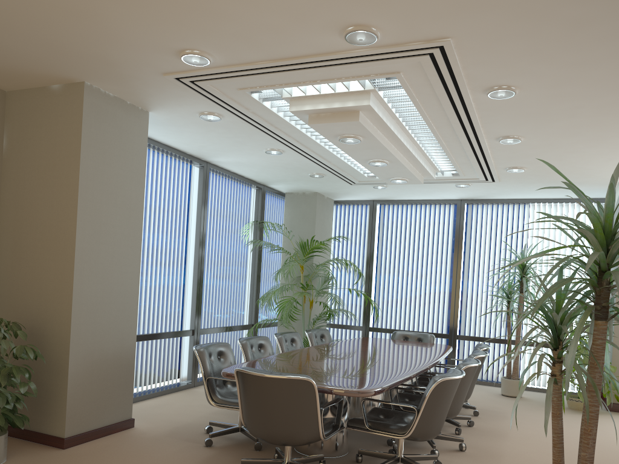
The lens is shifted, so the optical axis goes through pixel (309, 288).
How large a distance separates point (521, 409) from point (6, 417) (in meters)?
5.94

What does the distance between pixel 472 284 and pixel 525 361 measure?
4.89 feet

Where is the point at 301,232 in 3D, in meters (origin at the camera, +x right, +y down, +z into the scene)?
(-0.13, -0.96, 9.10)

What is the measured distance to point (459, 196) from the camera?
8.58m

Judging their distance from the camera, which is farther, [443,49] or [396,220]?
[396,220]

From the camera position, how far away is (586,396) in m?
1.94

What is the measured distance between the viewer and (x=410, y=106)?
457 cm

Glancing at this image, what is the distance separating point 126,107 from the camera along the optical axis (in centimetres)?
483

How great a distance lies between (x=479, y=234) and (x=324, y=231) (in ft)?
8.55

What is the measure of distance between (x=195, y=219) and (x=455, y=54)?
446 centimetres

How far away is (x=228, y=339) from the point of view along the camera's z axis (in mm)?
8181

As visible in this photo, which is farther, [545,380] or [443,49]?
[545,380]

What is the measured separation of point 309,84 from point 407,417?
2.82 metres

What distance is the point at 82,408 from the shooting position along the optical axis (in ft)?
15.0

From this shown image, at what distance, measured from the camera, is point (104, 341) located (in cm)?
476

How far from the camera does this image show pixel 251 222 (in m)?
8.54

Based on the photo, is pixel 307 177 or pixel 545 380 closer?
pixel 307 177

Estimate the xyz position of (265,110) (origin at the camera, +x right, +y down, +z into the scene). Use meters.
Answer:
(-0.40, -1.63, 4.86)

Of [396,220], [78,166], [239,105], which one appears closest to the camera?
[78,166]

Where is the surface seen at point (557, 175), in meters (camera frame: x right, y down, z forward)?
(3.14, -1.43, 6.75)

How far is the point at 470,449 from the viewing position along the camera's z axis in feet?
16.7

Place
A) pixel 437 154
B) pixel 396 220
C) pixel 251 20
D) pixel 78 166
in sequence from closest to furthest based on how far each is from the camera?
pixel 251 20
pixel 78 166
pixel 437 154
pixel 396 220

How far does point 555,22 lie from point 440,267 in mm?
6308
